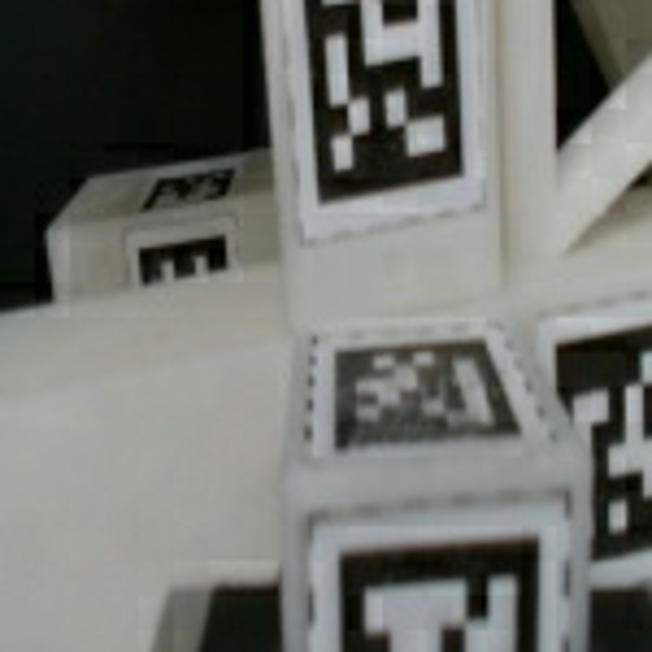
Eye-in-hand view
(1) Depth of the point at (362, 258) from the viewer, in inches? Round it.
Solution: 4 in
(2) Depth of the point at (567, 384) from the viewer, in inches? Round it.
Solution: 4 in
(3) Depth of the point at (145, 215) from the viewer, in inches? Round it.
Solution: 7 in
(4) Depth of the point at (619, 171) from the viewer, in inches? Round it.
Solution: 5 in
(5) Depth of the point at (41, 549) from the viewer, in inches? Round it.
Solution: 5 in
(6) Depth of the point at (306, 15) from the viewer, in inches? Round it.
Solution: 4 in
